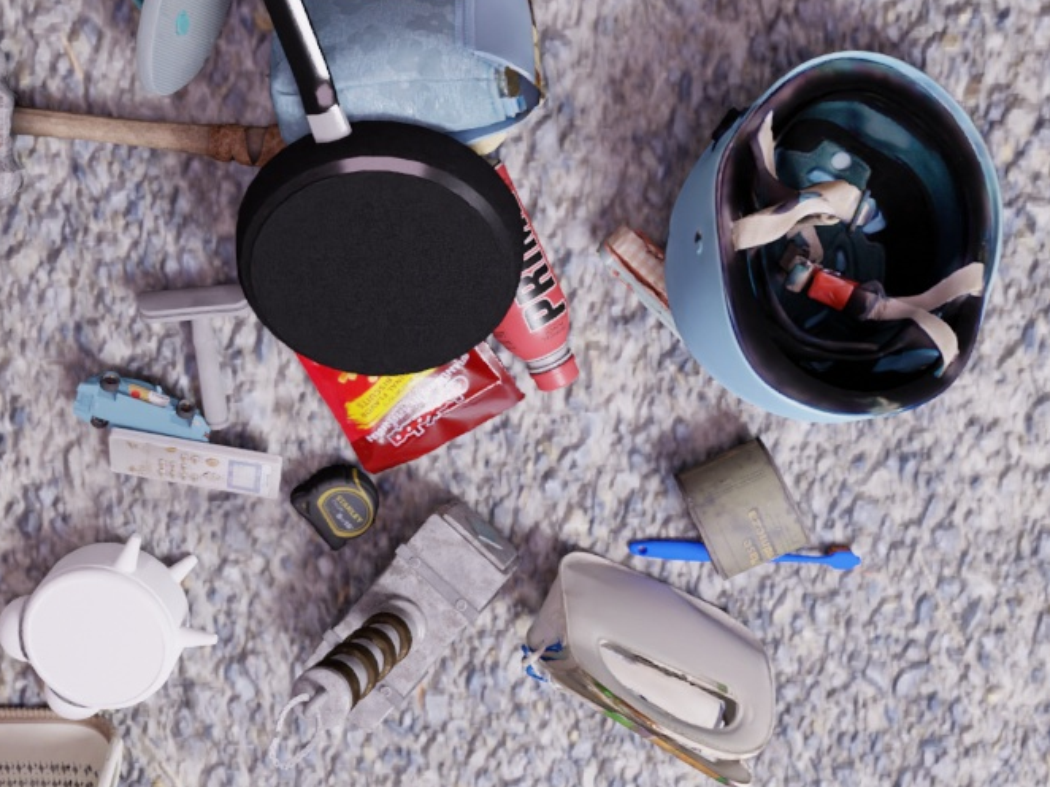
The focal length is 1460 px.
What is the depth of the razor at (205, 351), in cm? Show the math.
Edge pixels: (140, 293), (227, 427)
Real size across the view ≈ 12.4 cm
Apparent size = √((227 - 140)² + (427 - 293)²) = 160 px
Depth = focal length · real size / apparent size = 1460 · 12.4 / 160 = 113.2 cm
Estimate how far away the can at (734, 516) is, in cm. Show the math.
Edge pixels: (716, 454), (766, 562)
Real size across the view ≈ 9.1 cm
Apparent size = √((766 - 716)² + (562 - 454)²) = 119 px
Depth = focal length · real size / apparent size = 1460 · 9.1 / 119 = 111.6 cm
